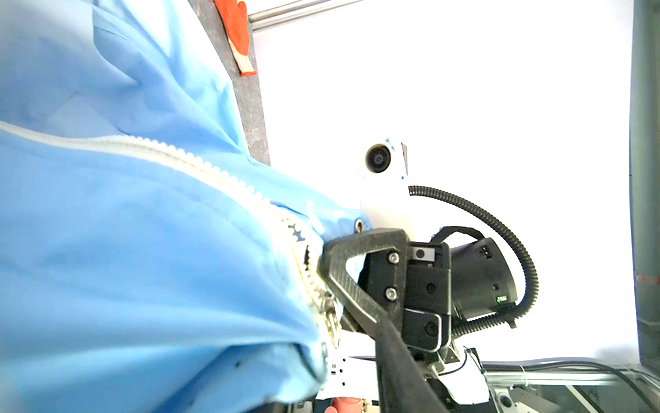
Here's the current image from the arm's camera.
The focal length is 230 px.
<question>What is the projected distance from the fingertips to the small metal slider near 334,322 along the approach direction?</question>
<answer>The small metal slider near 334,322: 9 millimetres.</answer>
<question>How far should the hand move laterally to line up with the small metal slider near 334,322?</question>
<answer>Looks like 1 millimetre to the right.</answer>
